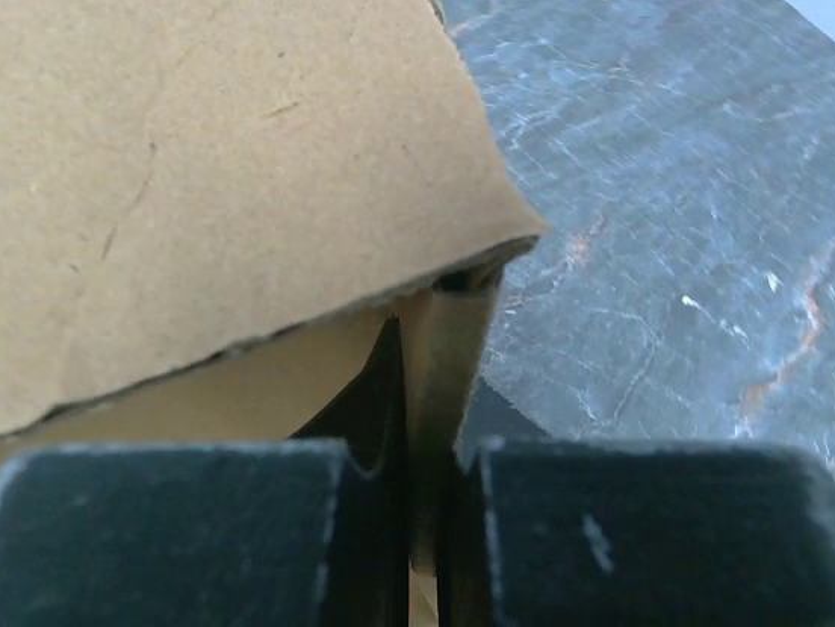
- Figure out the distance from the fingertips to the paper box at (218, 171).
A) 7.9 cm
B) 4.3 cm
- A) 7.9 cm
